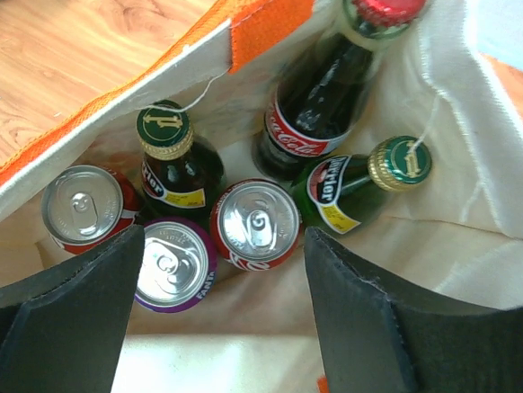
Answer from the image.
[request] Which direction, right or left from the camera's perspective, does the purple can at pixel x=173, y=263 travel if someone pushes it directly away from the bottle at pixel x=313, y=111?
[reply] left
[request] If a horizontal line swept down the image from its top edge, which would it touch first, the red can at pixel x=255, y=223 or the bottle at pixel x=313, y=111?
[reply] the bottle
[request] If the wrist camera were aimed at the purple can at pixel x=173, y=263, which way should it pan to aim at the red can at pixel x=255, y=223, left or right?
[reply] right
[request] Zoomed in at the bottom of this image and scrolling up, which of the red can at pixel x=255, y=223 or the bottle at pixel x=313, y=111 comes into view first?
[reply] the red can
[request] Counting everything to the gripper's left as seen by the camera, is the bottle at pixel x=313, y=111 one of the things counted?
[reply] no
